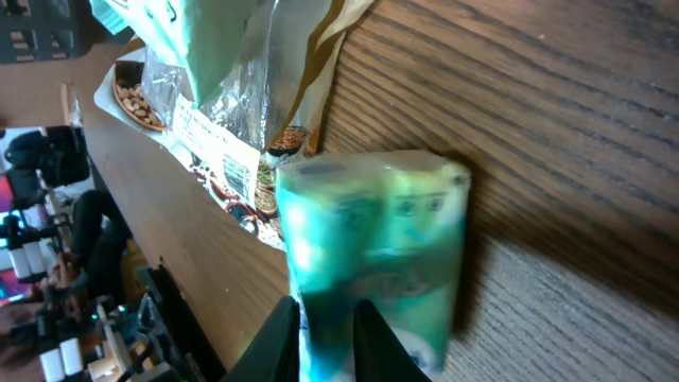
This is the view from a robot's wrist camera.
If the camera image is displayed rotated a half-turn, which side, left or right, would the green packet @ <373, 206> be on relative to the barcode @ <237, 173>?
left
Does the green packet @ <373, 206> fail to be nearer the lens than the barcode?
no
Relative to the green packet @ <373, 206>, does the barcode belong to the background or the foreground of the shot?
the background
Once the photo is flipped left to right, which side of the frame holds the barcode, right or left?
right
